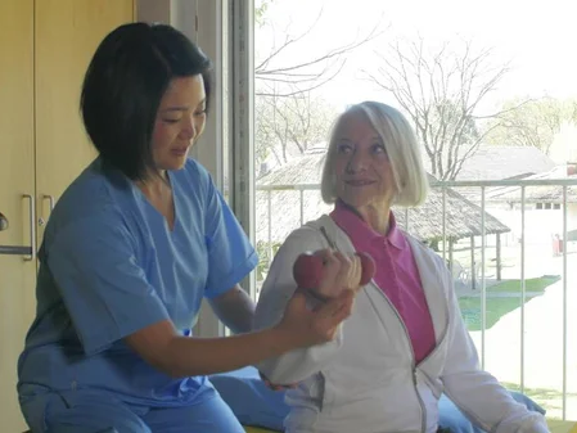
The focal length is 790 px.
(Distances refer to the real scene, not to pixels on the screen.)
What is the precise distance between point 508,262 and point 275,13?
1.16 meters

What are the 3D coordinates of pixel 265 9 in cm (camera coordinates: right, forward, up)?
(-8, 273, 71)

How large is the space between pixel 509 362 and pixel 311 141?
1.09 meters

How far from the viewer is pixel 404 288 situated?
148 centimetres

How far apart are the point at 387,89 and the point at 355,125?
1.03 m

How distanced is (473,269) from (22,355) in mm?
1741

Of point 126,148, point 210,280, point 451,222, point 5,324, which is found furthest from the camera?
point 451,222

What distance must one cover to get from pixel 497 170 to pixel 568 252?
1.07 feet

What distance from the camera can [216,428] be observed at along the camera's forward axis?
1.47m

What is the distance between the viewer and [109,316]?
49.8 inches

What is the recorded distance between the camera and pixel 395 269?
1.49 meters

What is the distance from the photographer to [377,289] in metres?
1.42

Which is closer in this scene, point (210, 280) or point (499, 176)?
point (210, 280)

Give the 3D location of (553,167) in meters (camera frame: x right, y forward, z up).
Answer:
(0.76, 2.25, 0.14)

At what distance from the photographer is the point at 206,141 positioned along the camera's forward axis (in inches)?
107

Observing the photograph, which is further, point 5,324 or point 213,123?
point 213,123

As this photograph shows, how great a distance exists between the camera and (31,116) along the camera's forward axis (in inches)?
86.5

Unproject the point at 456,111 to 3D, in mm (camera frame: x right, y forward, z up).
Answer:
(517, 2410, 324)

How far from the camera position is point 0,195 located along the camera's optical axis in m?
2.10

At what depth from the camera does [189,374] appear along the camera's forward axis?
1.26 m

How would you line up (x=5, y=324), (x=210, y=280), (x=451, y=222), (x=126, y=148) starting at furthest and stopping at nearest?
(x=451, y=222) > (x=5, y=324) > (x=210, y=280) > (x=126, y=148)

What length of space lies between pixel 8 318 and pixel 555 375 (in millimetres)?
1762
